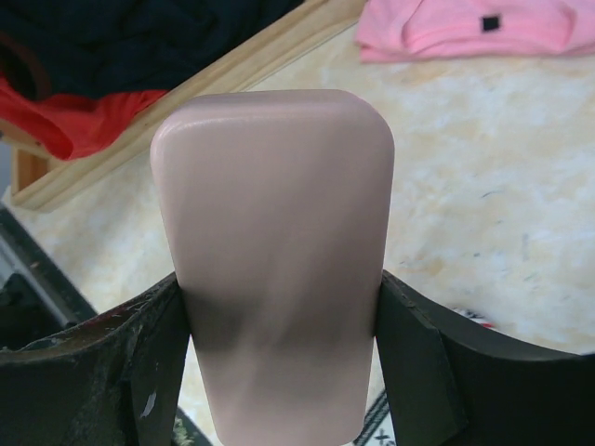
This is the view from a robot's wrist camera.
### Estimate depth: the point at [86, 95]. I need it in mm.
405

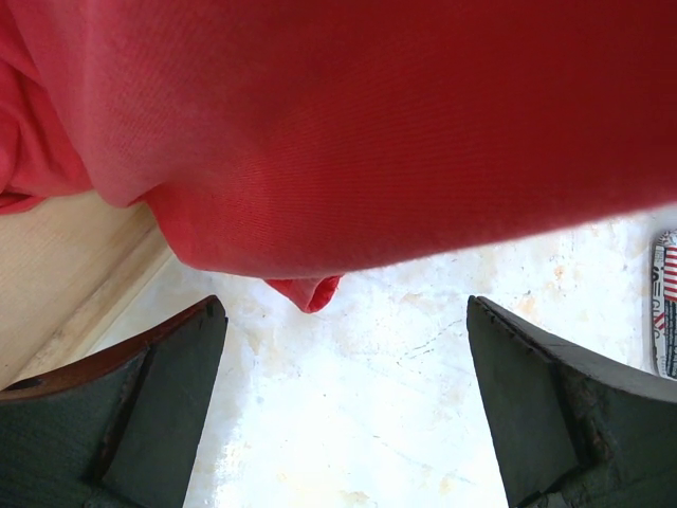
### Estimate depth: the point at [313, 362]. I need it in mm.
312

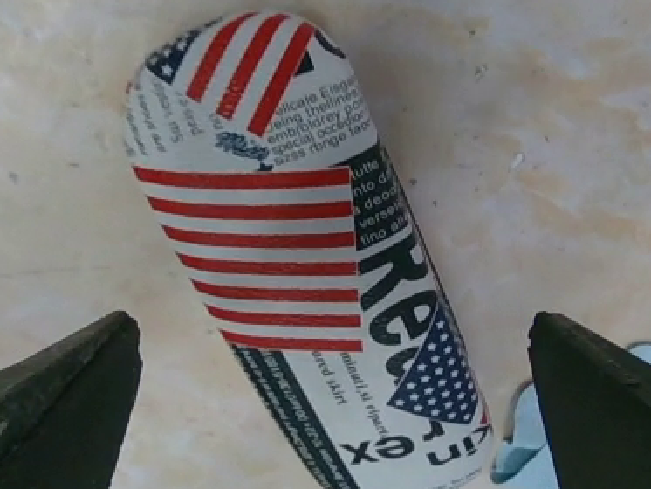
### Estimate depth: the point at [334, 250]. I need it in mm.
166

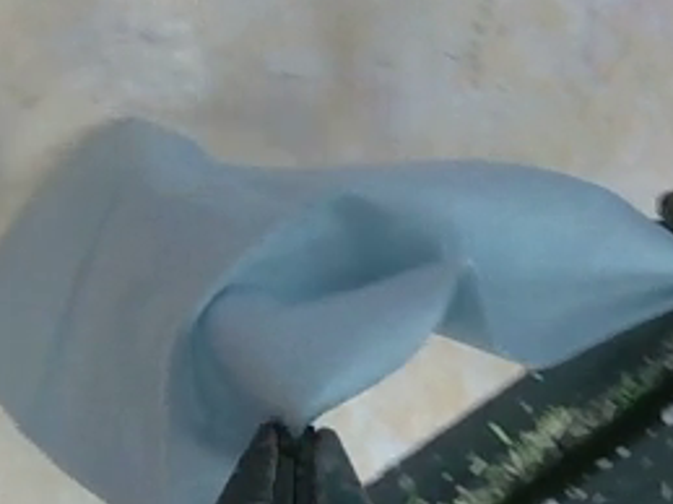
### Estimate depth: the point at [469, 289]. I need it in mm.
155

